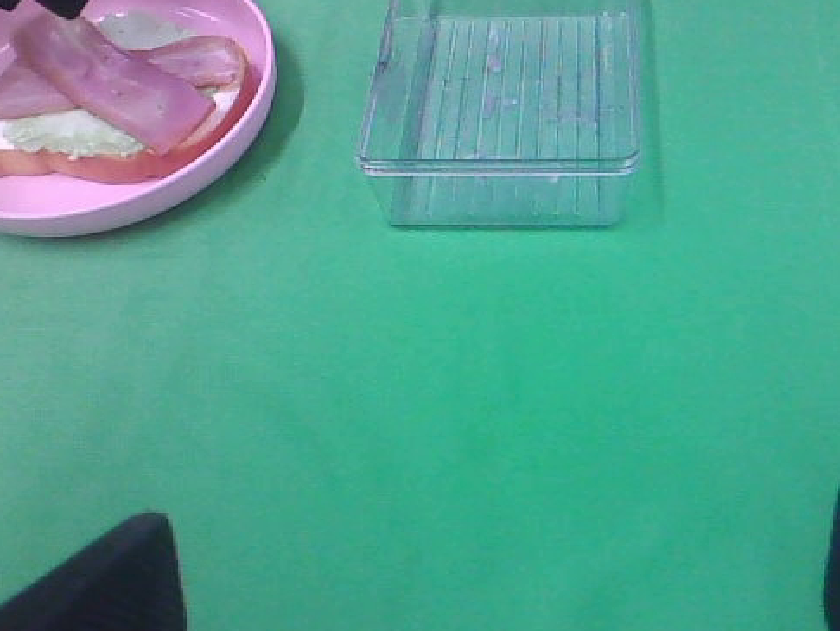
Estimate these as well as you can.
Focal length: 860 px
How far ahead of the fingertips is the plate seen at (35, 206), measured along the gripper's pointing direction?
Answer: Along the gripper's pointing direction, the plate seen at (35, 206) lies ahead of the fingertips by 35cm.
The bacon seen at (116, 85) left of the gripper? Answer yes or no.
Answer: yes
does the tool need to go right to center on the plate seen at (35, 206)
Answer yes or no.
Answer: no
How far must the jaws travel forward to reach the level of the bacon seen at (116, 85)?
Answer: The forward distance from the fingertips along the gripper's pointing direction to the bacon seen at (116, 85) is 38cm.
